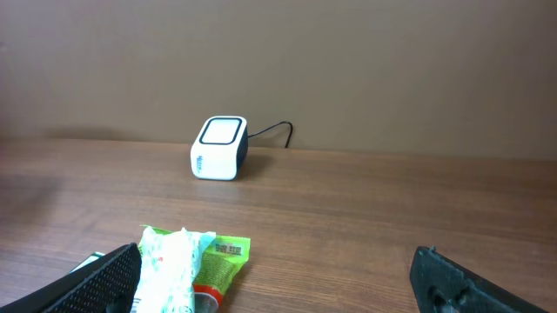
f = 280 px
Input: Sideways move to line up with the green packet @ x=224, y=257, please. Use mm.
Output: Just about 59 millimeters left.
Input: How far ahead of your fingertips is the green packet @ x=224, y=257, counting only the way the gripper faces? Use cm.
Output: Approximately 16.9 centimeters.
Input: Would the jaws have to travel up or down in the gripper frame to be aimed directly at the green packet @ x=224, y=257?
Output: You'd move down.
